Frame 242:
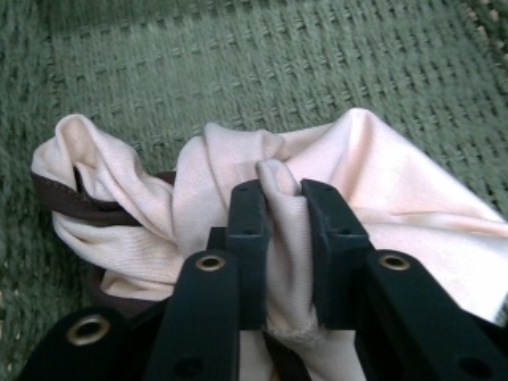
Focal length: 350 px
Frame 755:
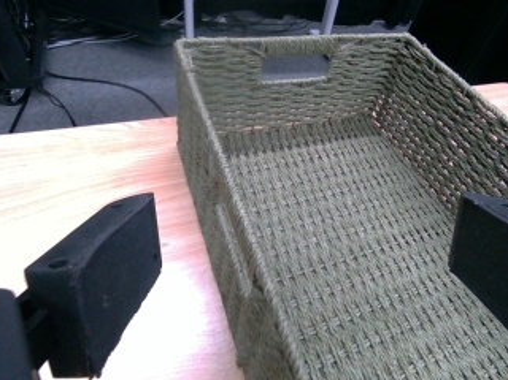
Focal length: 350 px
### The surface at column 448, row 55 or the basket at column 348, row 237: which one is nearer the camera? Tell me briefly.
The nearer one is the basket at column 348, row 237.

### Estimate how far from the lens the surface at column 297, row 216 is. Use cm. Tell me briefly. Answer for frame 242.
That's 9.8 centimeters.

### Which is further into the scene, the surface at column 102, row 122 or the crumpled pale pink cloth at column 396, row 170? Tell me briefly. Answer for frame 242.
The surface at column 102, row 122 is deeper.

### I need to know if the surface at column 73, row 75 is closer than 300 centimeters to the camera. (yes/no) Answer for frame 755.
Yes.

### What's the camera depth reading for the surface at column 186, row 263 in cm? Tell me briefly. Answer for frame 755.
That's 30.5 centimeters.

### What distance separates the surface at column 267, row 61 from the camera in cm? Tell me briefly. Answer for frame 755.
I'd say 176.5 centimeters.

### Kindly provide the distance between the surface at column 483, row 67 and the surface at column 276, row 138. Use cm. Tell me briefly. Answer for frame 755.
Just about 138.5 centimeters.

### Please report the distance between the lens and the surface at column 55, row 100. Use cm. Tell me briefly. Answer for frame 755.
139.5 centimeters from the camera.

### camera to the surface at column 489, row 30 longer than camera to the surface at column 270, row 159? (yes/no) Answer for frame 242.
Yes.

